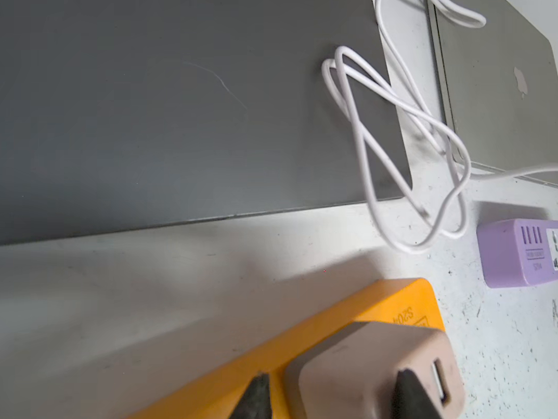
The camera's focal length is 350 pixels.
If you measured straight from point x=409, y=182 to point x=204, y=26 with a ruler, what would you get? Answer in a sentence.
Point x=204, y=26 lies at a distance from point x=409, y=182 of about 14.6 centimeters.
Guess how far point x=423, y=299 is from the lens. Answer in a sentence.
Point x=423, y=299 sits 17.4 centimeters from the camera.
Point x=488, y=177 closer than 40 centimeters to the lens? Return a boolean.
True
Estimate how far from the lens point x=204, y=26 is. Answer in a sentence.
Along the camera's viewing axis, point x=204, y=26 is 15.6 centimeters out.
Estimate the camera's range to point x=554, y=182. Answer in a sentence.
From the lens, point x=554, y=182 is about 35.3 centimeters away.
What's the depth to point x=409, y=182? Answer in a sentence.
The range from the camera to point x=409, y=182 is 21.9 centimeters.
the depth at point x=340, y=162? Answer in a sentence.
Relative to the camera, point x=340, y=162 sits at a depth of 18.5 centimeters.
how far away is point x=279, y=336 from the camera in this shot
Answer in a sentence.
Looking through the camera, point x=279, y=336 is about 15.8 centimeters away.
